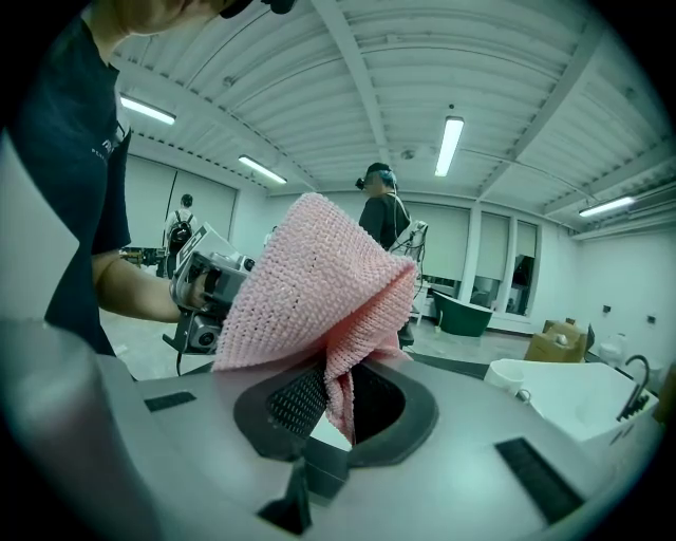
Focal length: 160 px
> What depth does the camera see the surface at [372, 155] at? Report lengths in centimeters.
232.6
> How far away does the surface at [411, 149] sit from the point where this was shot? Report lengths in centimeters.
173.9
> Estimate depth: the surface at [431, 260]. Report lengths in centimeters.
306.9
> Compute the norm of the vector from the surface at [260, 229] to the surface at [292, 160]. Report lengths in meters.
2.210
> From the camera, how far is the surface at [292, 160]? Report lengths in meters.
2.672
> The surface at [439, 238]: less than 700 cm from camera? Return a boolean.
True
